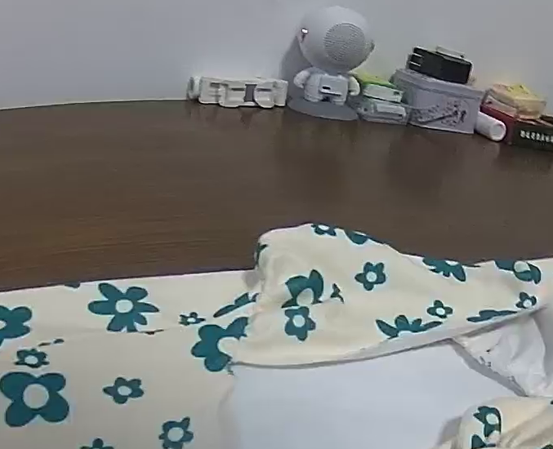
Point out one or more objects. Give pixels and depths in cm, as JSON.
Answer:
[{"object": "brown table", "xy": [382, 193], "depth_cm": 47.5}, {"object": "tin box", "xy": [439, 104], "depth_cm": 74.5}]

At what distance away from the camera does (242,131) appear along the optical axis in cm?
58.5

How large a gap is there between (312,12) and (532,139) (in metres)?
0.339

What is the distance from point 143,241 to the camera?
34.0 centimetres

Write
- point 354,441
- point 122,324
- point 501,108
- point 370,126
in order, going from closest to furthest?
point 354,441 < point 122,324 < point 370,126 < point 501,108

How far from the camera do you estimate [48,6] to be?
23.71 inches

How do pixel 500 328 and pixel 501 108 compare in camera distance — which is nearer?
pixel 500 328

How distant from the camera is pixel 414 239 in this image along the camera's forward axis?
1.309 feet

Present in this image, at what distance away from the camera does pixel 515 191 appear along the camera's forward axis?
1.863 feet

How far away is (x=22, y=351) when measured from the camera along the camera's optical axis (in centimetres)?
22.2

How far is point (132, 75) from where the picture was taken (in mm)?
670

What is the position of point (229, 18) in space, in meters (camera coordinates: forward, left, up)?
(0.685, 0.055, 0.245)

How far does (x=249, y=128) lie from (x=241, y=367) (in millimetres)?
397

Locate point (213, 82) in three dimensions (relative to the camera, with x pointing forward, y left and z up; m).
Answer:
(0.676, 0.070, 0.164)

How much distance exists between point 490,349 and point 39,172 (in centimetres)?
33.3

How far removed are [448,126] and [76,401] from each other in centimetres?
65.3

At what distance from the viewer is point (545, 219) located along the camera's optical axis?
509mm

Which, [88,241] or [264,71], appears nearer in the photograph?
[88,241]
